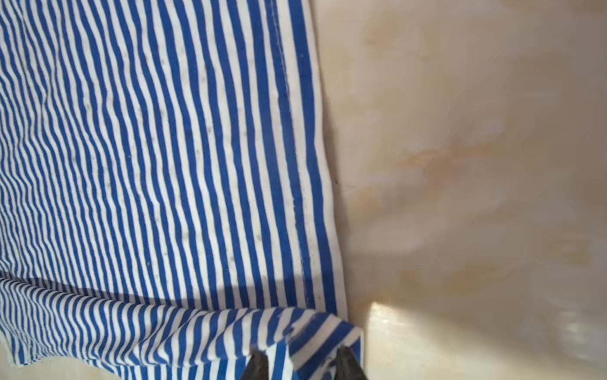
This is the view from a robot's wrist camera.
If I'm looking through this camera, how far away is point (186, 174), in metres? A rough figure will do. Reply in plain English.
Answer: Point (186, 174) sits 0.14 metres from the camera.
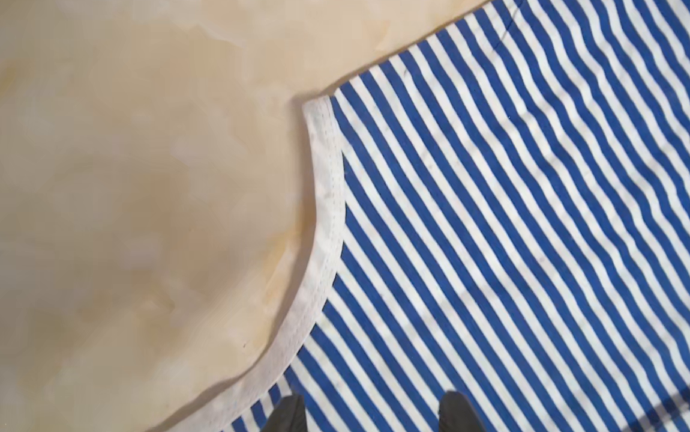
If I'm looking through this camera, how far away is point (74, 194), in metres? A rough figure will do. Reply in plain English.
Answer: Point (74, 194) sits 0.18 metres from the camera.
